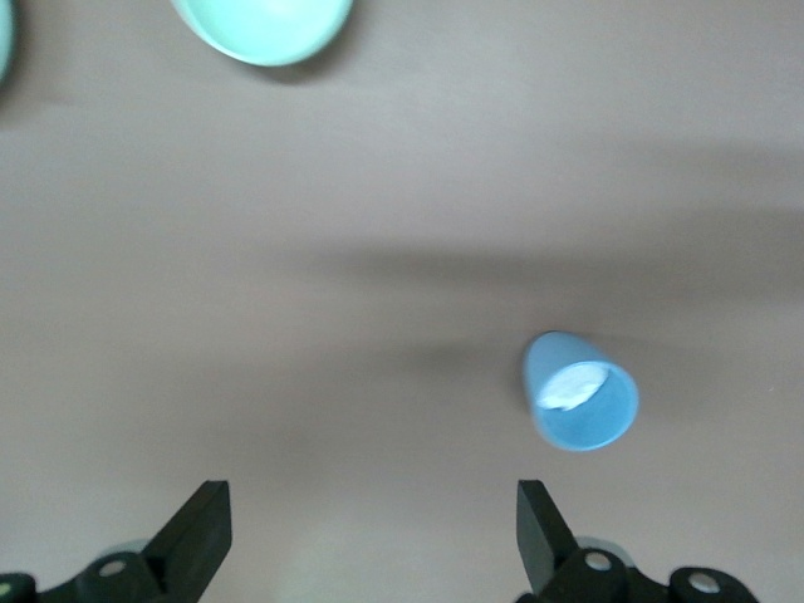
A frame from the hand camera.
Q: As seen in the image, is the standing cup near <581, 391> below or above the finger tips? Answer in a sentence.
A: In the image, the standing cup near <581, 391> is above the finger tips.
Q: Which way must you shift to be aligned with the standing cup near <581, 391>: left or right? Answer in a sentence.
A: I'm going with right.
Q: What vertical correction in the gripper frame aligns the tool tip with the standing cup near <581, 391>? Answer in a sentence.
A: Move 3.6 centimetres down.
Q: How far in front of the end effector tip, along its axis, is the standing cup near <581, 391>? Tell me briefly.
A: Around 26.5 centimetres to go.
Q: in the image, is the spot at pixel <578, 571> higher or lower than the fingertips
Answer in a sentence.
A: The spot at pixel <578, 571> is lower in the image.
